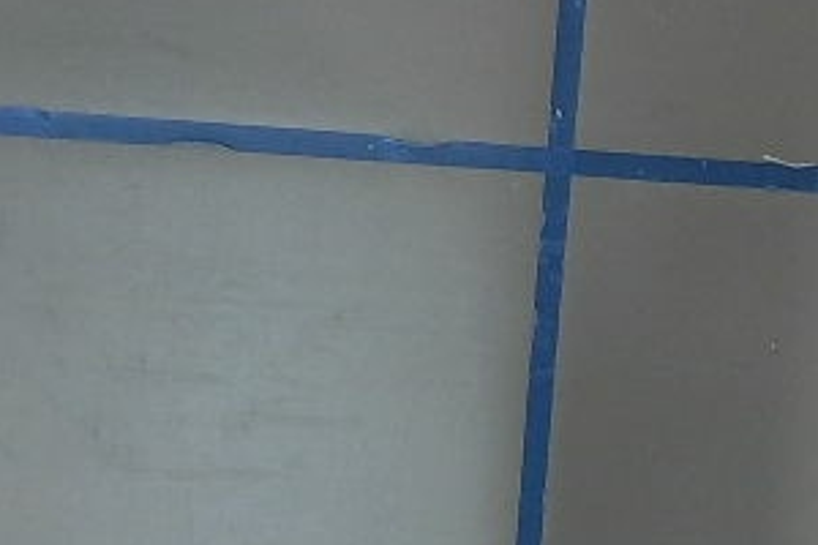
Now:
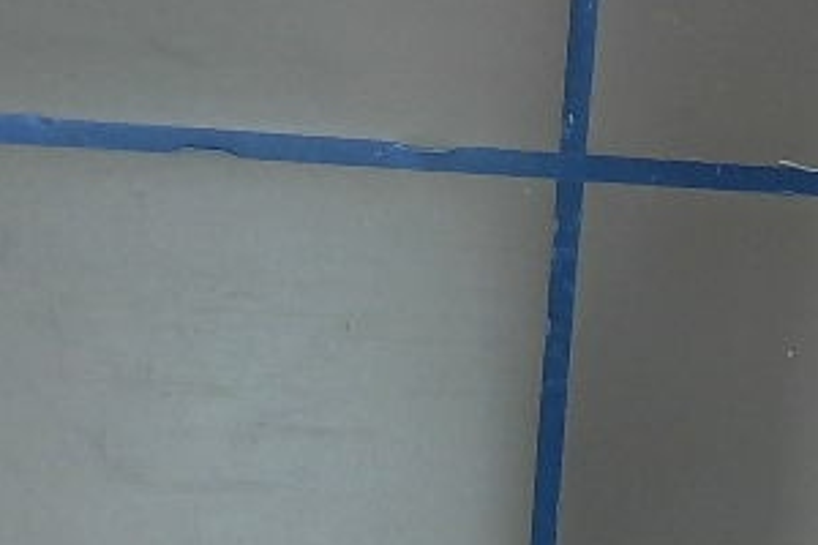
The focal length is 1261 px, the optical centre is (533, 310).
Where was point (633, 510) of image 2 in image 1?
[619, 499]
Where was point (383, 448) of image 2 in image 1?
[373, 436]
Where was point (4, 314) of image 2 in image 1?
[0, 303]
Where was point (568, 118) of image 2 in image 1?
[556, 113]
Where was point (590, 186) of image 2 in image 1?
[577, 180]
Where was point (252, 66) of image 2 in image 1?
[245, 60]
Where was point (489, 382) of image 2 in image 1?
[477, 372]
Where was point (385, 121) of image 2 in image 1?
[377, 115]
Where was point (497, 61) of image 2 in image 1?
[487, 56]
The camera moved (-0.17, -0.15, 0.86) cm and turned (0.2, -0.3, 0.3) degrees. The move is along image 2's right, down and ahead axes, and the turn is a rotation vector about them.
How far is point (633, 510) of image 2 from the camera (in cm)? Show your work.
Same point in image 1: (619, 499)
Lens distortion: small
Corrected for the turn = (619, 499) rotated by (-0.2, 0.3, -0.3) degrees = (627, 503)
Shift in y = 503 - 510 = -7 px, too small to triangulate
Depth ~ 48.4 cm
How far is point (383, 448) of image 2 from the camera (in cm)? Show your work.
Same point in image 1: (373, 436)
Lens distortion: small
Corrected for the turn = (373, 436) rotated by (-0.2, 0.3, -0.3) degrees = (380, 441)
Shift in y = 441 - 448 = -7 px, too small to triangulate
Depth ~ 47.8 cm
